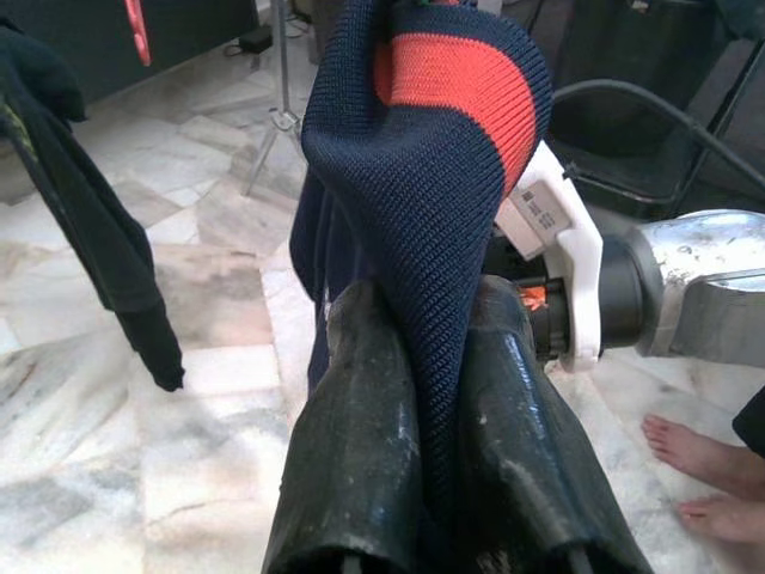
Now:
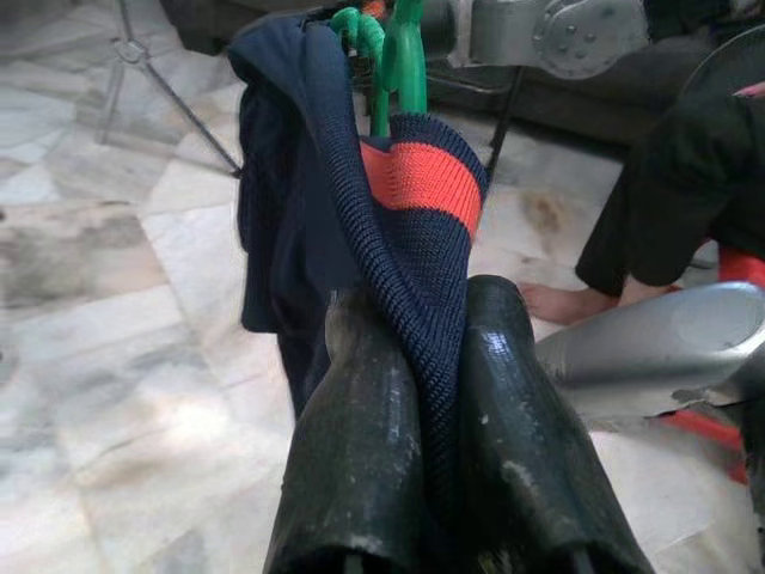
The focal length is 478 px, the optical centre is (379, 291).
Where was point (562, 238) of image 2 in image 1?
[717, 369]
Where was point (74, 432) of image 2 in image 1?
[156, 481]
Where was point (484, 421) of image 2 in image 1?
on the gripper
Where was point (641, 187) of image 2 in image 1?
out of view
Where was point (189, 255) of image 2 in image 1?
[299, 318]
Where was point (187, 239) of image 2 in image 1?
[300, 301]
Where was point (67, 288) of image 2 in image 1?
[185, 331]
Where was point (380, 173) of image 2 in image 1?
moved
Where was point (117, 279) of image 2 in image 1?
[229, 330]
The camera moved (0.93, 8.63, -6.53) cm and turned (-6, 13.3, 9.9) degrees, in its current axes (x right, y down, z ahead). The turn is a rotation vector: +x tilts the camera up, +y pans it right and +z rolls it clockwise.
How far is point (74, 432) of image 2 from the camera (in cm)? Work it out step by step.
Match in image 1: (156, 481)
Lens distortion: small
Without the rotation = (156, 481) rotated by (6, -13.3, -9.9) degrees = (54, 496)
Parallax in y = 496 - 432 = 64 px
Pixels from centre = 496 - 291 = 205 px
Depth = (focal length * move down - pixels from centre * move ahead) / parallax = (478 * 8.63 - 205 * (-6.53)) / 64 = (4125.14 - (-1338.65)) / 64 = 5463.79 / 64 = 85.4 cm
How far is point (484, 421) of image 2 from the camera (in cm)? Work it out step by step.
Match in image 1: it moves with the camera, so can't triangulate
Estimated depth ~ 5.8 cm
